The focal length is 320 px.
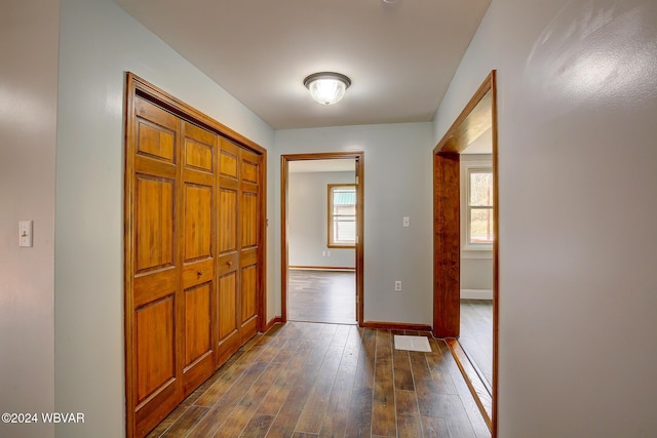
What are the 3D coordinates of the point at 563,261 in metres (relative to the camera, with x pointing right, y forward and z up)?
(0.76, 1.02, -0.14)

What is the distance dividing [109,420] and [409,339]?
2645 millimetres

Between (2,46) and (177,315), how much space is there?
1.66 m

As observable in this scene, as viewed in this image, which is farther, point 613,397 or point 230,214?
point 230,214

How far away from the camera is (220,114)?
2.65 metres

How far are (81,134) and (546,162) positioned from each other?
6.31 feet

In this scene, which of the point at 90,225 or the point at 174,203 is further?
the point at 174,203

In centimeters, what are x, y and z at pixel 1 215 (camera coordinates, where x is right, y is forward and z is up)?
(-143, 138, 1)

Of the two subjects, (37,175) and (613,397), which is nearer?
(613,397)

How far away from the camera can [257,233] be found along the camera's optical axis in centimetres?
352

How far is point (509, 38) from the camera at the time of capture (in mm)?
1409

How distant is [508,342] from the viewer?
1.46 metres

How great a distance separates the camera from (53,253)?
4.29 feet

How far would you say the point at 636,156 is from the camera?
2.36 ft

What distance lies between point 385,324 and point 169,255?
2.52 meters

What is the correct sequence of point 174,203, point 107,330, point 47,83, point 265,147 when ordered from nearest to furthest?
point 47,83, point 107,330, point 174,203, point 265,147

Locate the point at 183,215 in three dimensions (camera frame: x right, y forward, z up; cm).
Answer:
(-102, 222, 2)

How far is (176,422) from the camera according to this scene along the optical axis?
1.96m

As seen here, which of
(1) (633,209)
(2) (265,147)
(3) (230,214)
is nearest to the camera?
(1) (633,209)

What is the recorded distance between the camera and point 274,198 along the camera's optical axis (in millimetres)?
3896

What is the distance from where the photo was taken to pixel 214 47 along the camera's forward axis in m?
2.06

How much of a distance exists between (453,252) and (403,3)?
2.41 meters

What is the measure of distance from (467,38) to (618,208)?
1619 mm
